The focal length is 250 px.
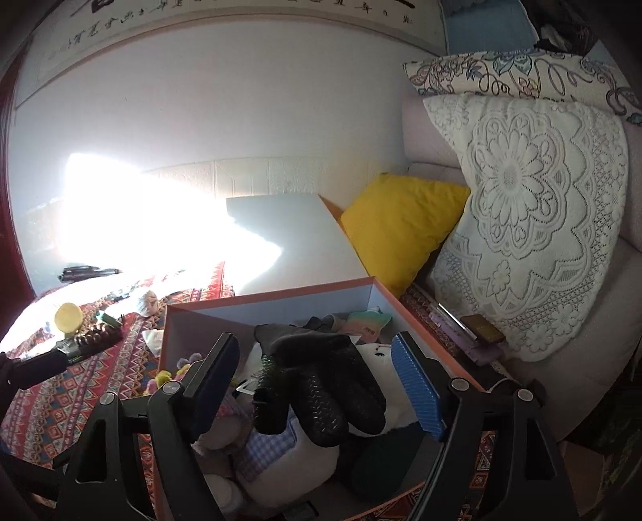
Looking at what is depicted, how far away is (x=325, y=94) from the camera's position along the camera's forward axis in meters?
0.682

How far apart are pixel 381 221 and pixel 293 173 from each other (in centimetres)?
35.2

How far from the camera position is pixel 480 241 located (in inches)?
20.13

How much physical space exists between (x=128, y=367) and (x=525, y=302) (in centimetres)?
80.0

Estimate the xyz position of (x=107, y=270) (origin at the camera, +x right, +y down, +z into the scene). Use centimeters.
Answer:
(-79.1, -0.3, 68.9)

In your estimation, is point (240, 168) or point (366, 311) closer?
point (366, 311)

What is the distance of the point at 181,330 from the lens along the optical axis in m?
0.336

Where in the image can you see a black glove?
(321,385)

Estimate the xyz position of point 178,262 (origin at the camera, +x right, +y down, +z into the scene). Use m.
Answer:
(-0.476, -0.032, 0.766)

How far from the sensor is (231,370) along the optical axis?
0.320 ft

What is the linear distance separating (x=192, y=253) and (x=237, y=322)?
55.0 cm

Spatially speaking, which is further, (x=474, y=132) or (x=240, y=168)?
(x=240, y=168)

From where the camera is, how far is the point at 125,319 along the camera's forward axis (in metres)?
0.462

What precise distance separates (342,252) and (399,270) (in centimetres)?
15.6

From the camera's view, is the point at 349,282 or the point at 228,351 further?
the point at 349,282

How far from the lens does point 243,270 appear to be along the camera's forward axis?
553mm

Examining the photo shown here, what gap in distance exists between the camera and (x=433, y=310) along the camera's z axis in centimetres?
54.5

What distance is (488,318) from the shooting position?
1.545 ft
